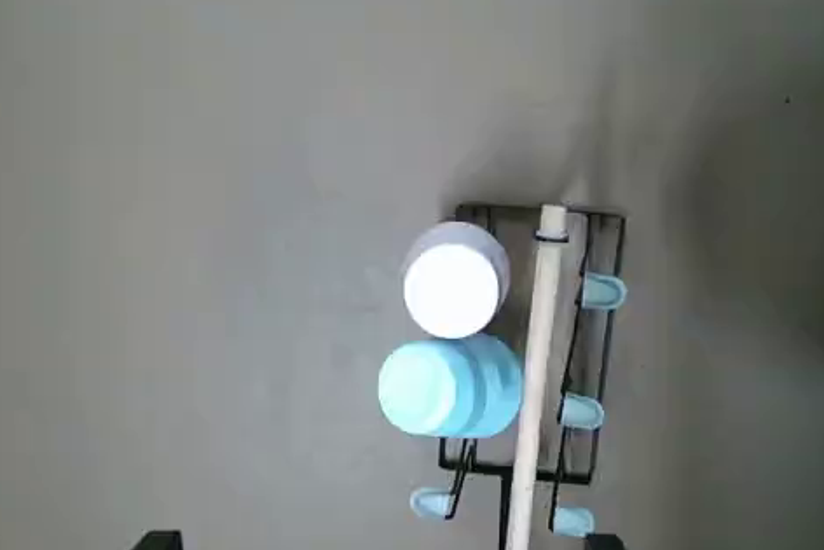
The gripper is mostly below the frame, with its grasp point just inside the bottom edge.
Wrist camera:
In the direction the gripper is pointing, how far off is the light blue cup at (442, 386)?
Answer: 25.2cm or so.
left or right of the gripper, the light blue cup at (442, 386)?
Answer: Right.
